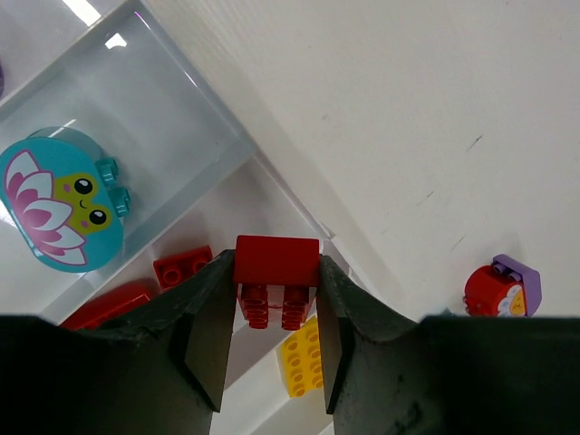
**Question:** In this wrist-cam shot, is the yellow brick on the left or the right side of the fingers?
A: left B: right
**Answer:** B

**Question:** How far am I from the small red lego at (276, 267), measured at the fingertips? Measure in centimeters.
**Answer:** 1.7 centimeters

